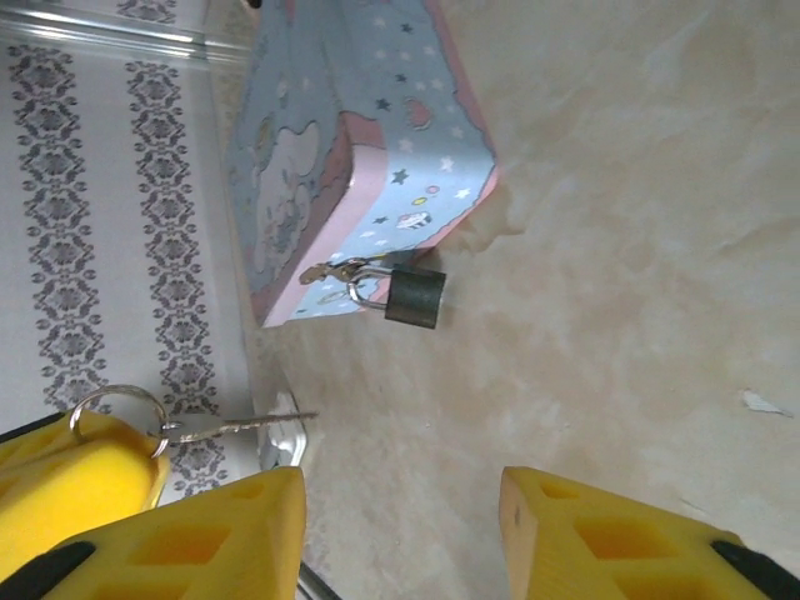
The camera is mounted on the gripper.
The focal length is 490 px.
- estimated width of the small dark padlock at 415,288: 1.2 inches
